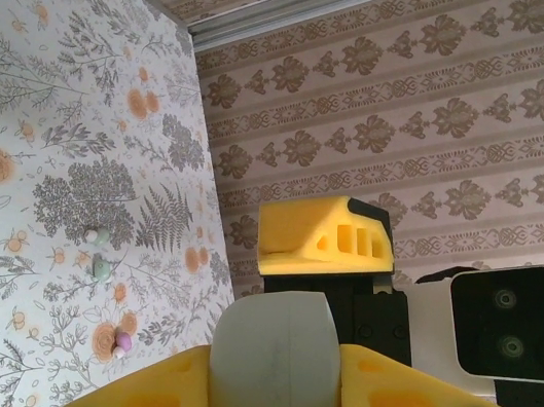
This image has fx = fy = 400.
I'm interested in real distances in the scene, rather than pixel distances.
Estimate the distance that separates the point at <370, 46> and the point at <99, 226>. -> 21.9 inches
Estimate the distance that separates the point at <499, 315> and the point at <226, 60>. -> 29.3 inches
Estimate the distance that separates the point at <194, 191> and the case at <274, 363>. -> 23.8 inches
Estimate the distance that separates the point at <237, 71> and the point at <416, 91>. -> 13.4 inches
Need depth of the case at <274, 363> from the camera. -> 2.8 inches
